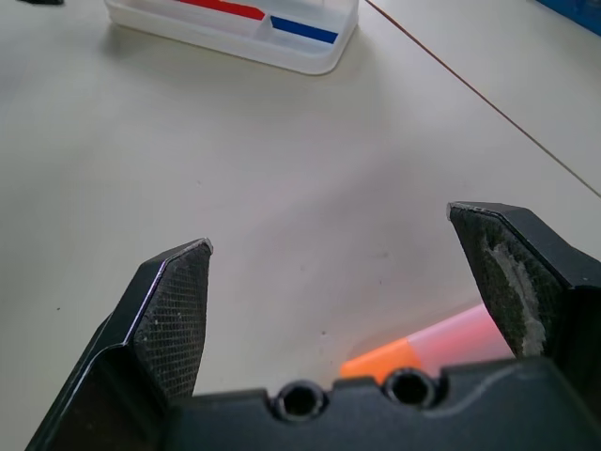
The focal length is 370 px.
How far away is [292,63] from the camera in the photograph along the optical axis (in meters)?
0.28

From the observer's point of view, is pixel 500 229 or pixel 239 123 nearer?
pixel 500 229

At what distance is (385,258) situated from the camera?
0.691ft

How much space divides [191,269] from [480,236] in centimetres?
6.9

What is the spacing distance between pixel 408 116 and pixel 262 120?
0.341 ft

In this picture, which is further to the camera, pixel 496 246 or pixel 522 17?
pixel 522 17

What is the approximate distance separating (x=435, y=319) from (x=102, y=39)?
0.992 feet

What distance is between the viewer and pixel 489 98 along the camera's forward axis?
27.9 centimetres

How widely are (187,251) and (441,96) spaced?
25.3cm

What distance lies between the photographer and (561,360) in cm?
6.1

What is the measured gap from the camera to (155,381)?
64 millimetres

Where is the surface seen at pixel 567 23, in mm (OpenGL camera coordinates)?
(242, 181, -326)

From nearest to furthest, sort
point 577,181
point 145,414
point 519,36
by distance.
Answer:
point 145,414
point 577,181
point 519,36

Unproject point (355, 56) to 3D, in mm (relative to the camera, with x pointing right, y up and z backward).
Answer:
(46, 132, -288)

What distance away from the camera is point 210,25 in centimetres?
28.8

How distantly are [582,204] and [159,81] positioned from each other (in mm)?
298

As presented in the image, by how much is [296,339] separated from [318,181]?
0.316 ft

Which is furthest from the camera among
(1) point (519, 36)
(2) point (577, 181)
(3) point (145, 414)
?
(1) point (519, 36)

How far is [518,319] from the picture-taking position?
7.2cm

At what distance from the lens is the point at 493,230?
0.08 metres

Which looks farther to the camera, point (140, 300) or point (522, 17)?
point (522, 17)

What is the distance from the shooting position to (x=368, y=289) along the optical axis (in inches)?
7.96

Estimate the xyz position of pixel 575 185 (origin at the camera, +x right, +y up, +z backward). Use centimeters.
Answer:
(18.7, 2.7, -24.5)
